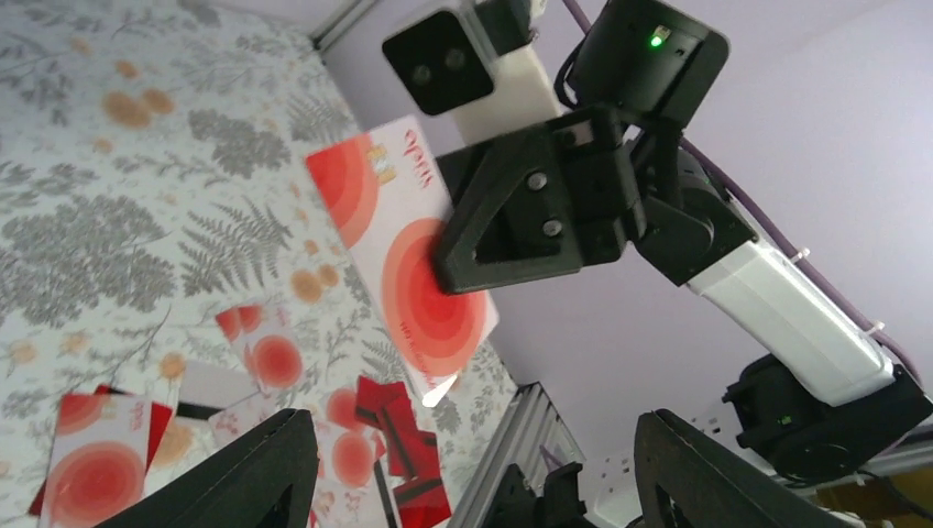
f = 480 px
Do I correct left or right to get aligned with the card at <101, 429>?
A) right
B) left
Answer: B
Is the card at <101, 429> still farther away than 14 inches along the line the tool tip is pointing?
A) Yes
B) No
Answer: B
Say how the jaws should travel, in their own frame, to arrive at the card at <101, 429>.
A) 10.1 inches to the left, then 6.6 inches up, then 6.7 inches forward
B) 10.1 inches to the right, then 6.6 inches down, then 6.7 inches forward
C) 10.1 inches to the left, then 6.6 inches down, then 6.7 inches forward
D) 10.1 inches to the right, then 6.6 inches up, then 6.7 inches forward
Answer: C
